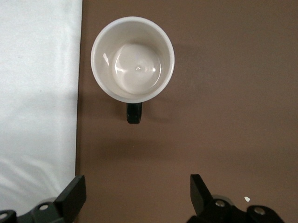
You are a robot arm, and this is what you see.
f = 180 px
| gripper aim correction toward the cream-white ceramic mug @ (132,60) | 1.6 centimeters left / 12.7 centimeters up |
| fingertip advance needed to reach the cream-white ceramic mug @ (132,60) | 13.5 centimeters |
